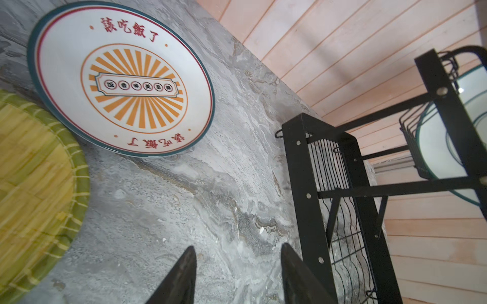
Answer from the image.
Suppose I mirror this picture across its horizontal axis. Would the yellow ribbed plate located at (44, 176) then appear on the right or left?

Left

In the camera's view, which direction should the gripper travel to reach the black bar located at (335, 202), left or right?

Right

